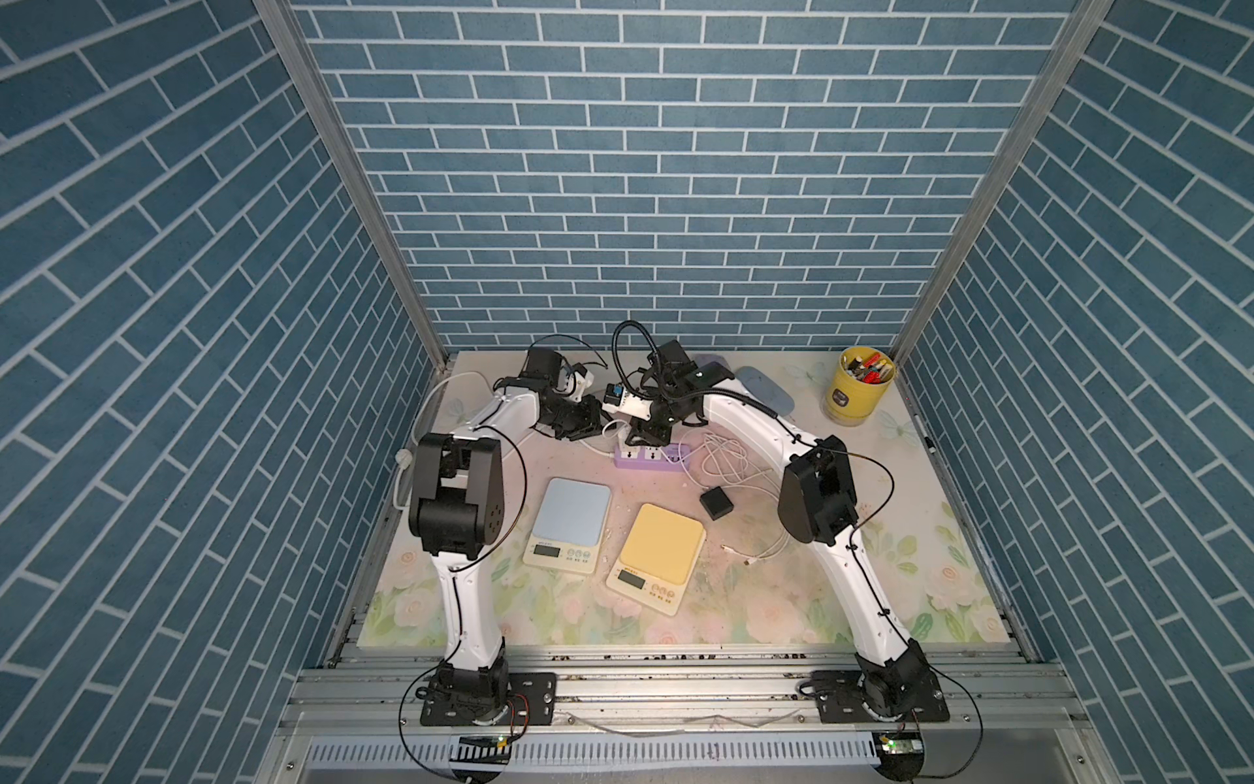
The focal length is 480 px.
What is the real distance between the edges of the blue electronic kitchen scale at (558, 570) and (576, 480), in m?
0.17
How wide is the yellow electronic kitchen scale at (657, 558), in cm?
13.6
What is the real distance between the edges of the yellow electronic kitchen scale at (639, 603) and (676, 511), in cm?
17.7
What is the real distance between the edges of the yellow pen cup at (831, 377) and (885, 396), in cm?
12.5
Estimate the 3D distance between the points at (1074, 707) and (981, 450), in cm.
43.7
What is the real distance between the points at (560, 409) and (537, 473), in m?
0.23
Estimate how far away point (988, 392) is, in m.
0.95
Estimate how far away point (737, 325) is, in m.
1.20
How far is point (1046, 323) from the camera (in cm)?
80.6
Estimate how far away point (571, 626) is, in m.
0.83
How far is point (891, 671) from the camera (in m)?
0.65
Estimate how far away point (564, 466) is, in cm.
103.4
